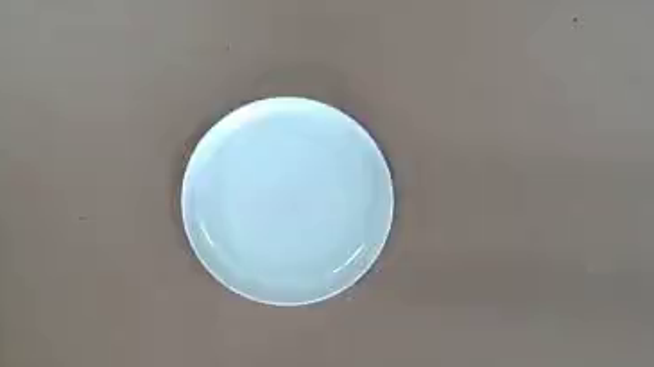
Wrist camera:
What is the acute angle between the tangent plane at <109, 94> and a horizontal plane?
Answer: 0 deg.
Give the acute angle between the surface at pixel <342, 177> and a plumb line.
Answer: 88 deg.
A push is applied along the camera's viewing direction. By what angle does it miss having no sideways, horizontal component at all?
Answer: 9 deg.
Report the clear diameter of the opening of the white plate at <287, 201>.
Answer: 0.166 m.
